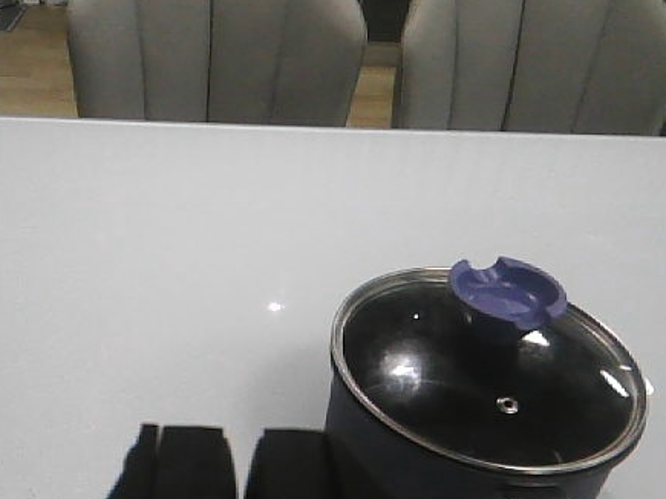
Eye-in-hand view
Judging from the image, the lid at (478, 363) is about 169 mm long.
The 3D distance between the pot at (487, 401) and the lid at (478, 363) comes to 24 mm.
